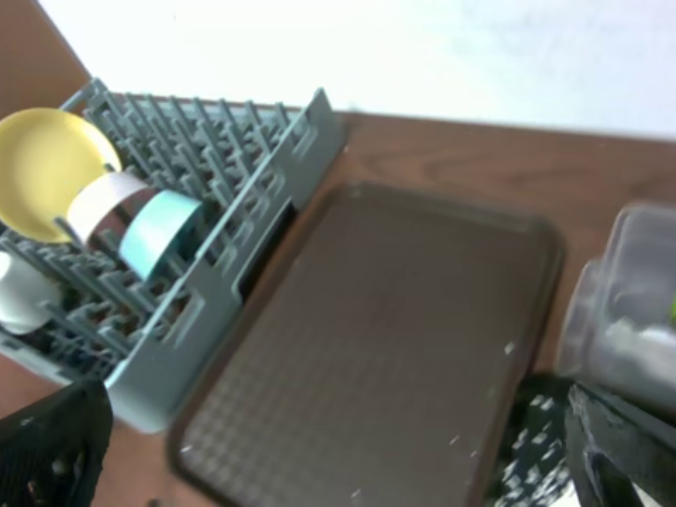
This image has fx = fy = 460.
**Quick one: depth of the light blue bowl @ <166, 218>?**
~50.8 cm

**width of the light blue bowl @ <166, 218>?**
~5.9 cm

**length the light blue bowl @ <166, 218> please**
~10.1 cm

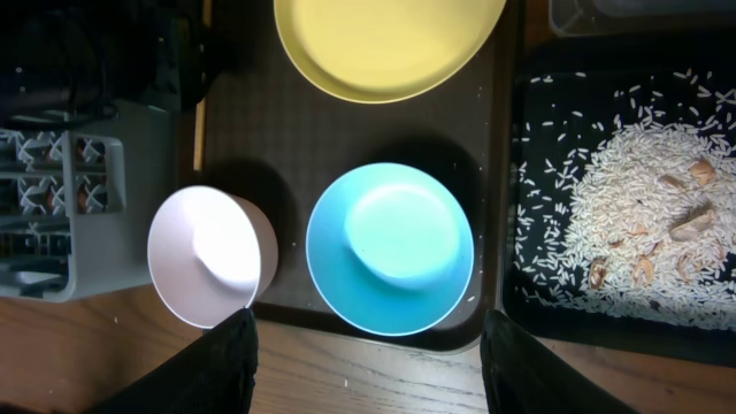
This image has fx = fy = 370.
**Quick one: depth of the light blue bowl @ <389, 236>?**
~29.9 cm

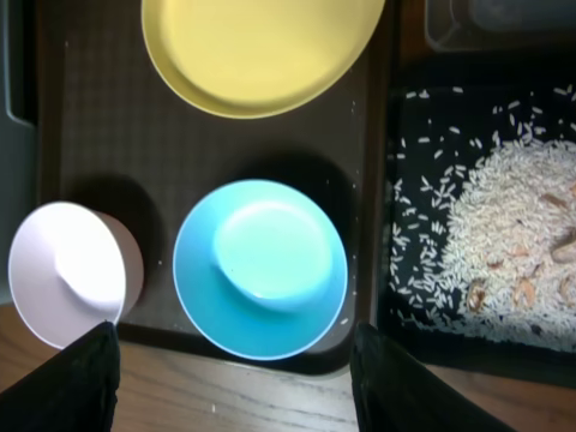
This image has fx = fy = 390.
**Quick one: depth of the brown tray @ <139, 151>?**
~33.9 cm

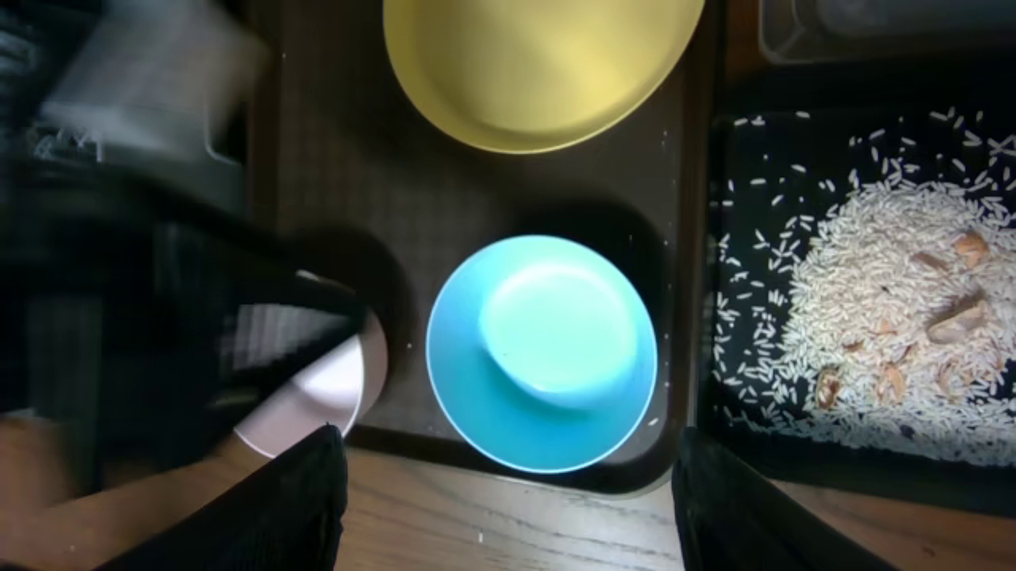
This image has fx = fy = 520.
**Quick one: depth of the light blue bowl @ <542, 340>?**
~30.0 cm

